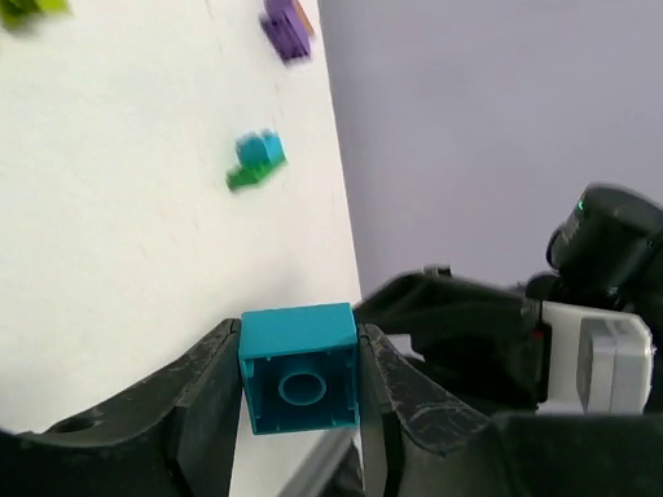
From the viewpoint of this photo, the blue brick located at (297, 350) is 131 mm away.
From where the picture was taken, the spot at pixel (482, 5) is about 688 mm away.
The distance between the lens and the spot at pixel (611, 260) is 314 mm.
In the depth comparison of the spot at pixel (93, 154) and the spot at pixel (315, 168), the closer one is the spot at pixel (93, 154).
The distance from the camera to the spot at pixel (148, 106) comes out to 374 mm.
